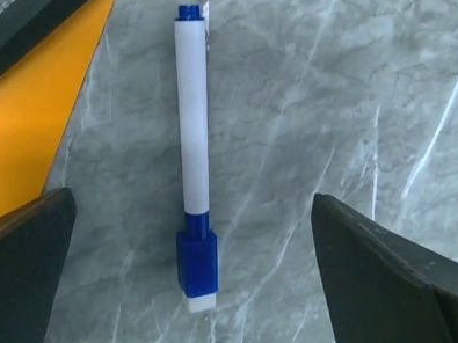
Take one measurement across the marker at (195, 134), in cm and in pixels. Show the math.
Physical span ≈ 11.1 cm
Opposite edges: (195, 5), (197, 312)
Span in pixels = √((197 − 195)² + (312 − 5)²) = 307 px
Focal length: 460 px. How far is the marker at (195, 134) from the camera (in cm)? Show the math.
Depth = focal length × physical span ÷ span in pixels = 460 × 11.1 ÷ 307 = 16.6 cm
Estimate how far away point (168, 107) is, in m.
0.158
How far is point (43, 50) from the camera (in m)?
0.137
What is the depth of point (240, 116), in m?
0.169
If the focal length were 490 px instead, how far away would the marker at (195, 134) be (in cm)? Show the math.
Depth = focal length × physical span ÷ span in pixels = 490 × 11.1 ÷ 307 = 17.7 cm
